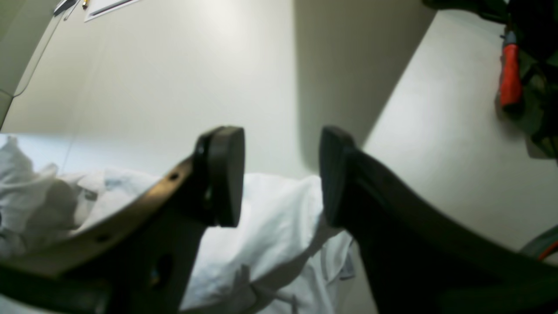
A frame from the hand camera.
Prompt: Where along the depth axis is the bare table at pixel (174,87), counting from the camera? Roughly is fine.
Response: The camera is 42 cm from the bare table at pixel (174,87).

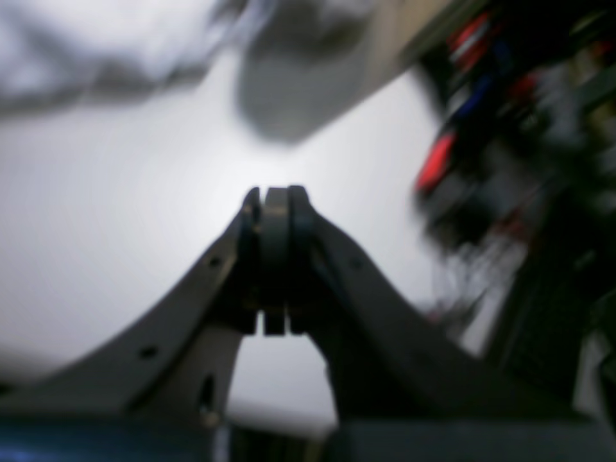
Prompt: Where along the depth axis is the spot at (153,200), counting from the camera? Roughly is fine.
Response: The camera is 19 cm from the spot at (153,200).

